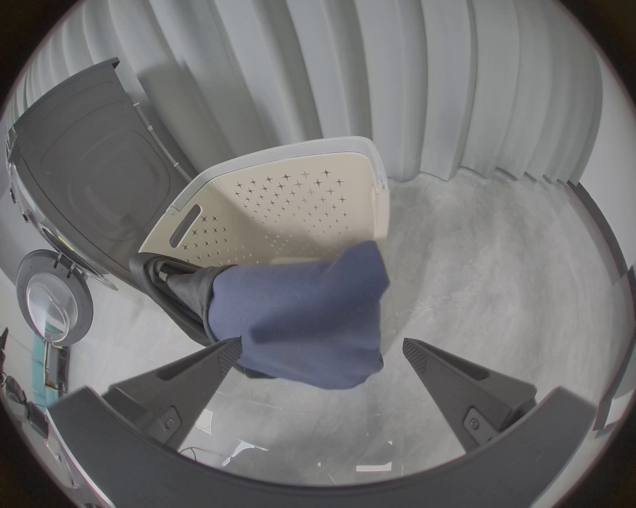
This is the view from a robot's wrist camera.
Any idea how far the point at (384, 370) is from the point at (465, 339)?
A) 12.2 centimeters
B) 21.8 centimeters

B

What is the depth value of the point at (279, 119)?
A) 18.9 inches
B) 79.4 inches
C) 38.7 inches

A

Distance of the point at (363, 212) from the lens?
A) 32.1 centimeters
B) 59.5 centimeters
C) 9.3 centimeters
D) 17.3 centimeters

A

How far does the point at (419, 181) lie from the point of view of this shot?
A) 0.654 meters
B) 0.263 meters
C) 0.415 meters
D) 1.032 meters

A

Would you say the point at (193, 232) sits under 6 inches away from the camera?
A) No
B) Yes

A

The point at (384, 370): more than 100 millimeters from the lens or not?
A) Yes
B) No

A

